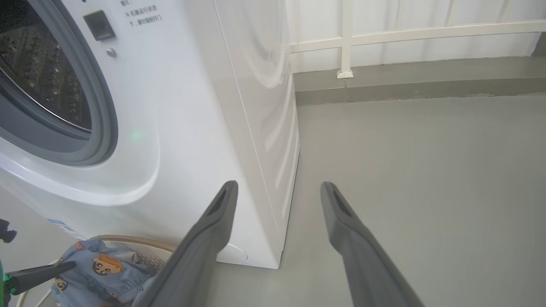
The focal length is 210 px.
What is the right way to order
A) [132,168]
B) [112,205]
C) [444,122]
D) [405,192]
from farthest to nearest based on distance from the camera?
[444,122], [405,192], [112,205], [132,168]

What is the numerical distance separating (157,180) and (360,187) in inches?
17.82

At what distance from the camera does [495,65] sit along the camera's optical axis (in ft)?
2.51

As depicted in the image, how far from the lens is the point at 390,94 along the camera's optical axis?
2.651ft

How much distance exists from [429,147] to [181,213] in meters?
0.64

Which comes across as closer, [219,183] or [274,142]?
[219,183]

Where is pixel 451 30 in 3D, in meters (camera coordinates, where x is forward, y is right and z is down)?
(0.730, 0.653, -0.435)

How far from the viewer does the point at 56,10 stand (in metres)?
0.17

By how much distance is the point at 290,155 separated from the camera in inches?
19.60

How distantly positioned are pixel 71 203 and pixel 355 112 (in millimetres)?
832

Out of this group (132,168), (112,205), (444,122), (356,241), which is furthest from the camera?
(444,122)

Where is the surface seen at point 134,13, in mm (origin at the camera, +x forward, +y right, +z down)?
(144, -96, -97)

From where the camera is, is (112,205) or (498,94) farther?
(498,94)

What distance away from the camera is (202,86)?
171 millimetres

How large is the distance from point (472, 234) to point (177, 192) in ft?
1.75

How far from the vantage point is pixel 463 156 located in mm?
530

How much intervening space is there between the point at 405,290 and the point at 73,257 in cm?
48.0

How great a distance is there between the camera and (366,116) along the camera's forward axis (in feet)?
2.48

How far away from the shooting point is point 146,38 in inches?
6.03

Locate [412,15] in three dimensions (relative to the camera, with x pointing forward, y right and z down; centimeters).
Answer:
(76.1, 52.6, -50.5)

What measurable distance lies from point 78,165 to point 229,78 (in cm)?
30.6

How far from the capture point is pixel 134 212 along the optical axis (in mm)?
351

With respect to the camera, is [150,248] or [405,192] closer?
[150,248]
